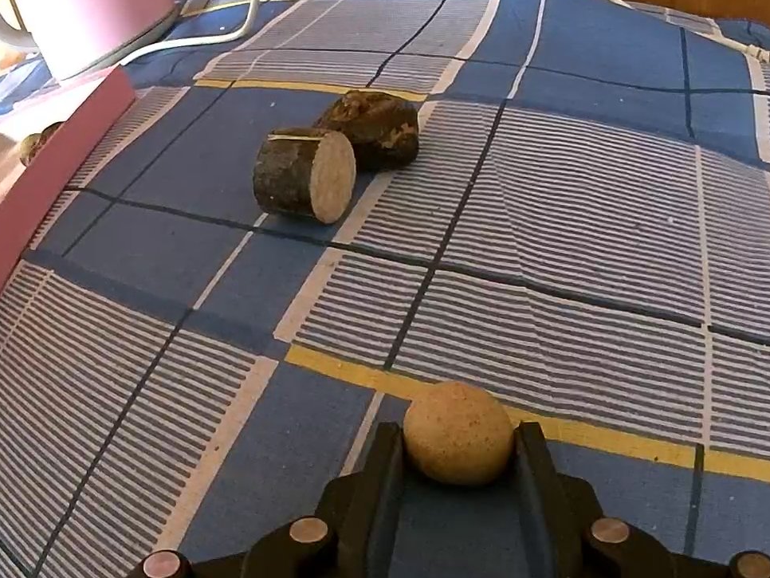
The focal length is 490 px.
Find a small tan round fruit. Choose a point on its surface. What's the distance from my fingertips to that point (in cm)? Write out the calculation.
Where the fingertips would meet: at (461, 441), depth ≈ 12.9 cm
Small tan round fruit: at (457, 427), depth ≈ 10.9 cm
Ahead = object depth - fingertip depth = 10.9 - 12.9 = -2.0 cm
Right of the fingertips ≈ -0.1 cm
Down from the fingertips ≈ -0.9 cm
Distance = √(ahead² + right² + down²) = √((-2.0)² + (-0.1)² + (-0.9)²) = 2.2 cm
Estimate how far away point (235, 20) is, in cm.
34.7
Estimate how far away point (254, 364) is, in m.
0.145
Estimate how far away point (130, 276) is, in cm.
17.0
